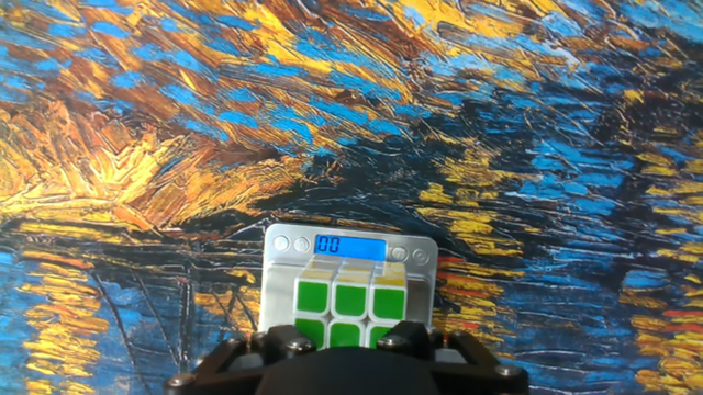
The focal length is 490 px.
- depth order the block at pixel <350, 301> vs the spot at pixel <449, 150> - farther: spot at pixel <449, 150>
- the thin silver-grey scale at pixel <350, 251> camera range (millimeters): 300
- distance camera to the spot at pixel <213, 254> (millimeters): 317
